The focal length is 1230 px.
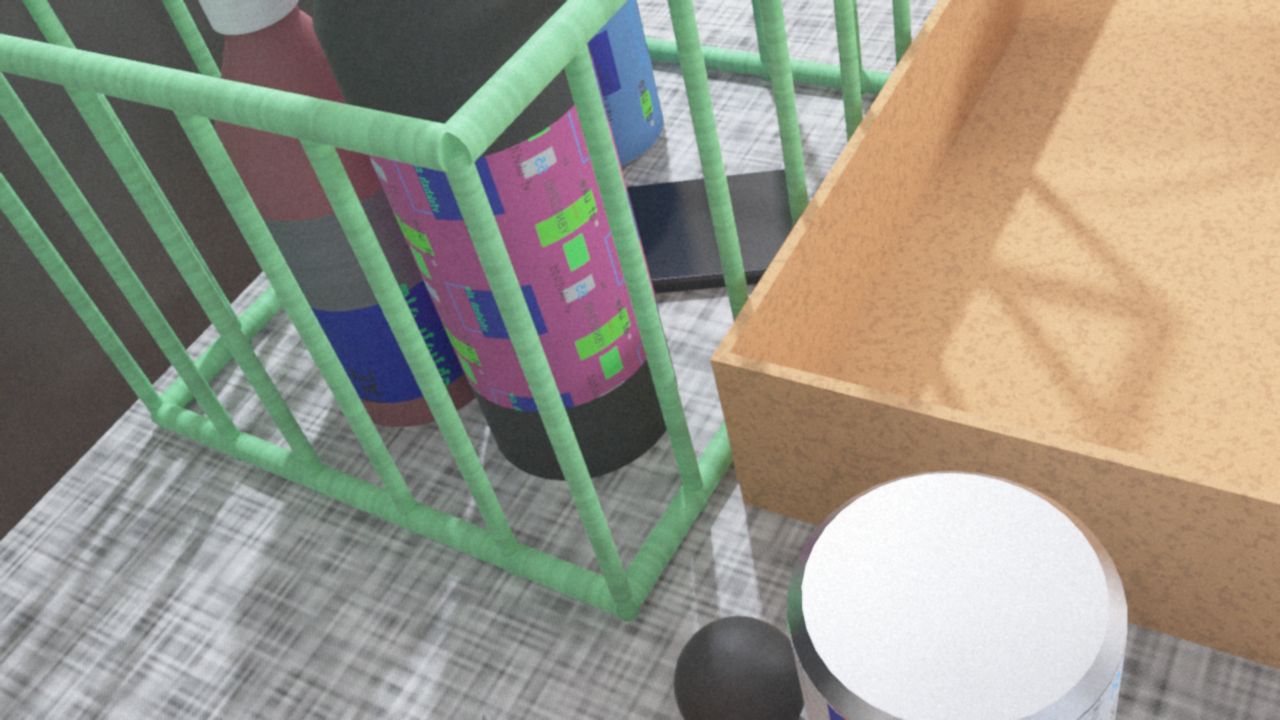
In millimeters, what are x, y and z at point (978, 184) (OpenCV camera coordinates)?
(145, -75, 529)

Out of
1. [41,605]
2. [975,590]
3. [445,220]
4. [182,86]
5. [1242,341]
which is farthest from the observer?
[41,605]

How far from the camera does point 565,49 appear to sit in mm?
300

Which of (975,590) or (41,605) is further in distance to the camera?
(41,605)

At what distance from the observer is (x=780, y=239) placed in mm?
522

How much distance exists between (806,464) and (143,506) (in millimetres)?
274

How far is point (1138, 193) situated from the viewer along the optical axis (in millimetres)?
505

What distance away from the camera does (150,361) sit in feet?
2.14

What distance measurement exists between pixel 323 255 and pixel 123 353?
121 millimetres

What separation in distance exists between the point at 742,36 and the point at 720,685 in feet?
1.31

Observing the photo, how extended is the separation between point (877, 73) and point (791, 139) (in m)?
0.17

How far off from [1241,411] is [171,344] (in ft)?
1.25

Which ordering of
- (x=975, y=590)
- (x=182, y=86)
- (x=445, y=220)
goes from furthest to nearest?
(x=445, y=220) > (x=182, y=86) > (x=975, y=590)

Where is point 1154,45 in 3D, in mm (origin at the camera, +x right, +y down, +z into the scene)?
(238, -145, 571)

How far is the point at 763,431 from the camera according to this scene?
40.2 cm

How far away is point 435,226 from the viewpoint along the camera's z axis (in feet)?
1.25

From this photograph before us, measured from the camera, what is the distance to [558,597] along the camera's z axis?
42.9 centimetres

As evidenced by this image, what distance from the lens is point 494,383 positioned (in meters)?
0.43

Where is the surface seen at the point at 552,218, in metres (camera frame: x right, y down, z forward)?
(-0.027, -0.044, 0.380)

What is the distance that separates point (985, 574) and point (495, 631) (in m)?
0.20

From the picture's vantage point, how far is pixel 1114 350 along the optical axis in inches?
17.76

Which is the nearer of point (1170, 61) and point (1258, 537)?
point (1258, 537)

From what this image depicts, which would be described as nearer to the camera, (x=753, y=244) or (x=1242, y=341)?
(x=1242, y=341)
